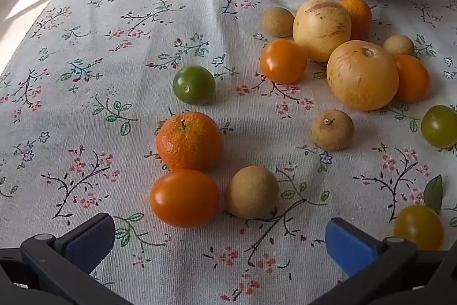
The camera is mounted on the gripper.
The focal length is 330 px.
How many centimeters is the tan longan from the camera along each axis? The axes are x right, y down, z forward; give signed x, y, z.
(1.6, 2.5, 16.1)
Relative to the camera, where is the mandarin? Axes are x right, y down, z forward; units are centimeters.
(-1.6, 0.0, 17.4)
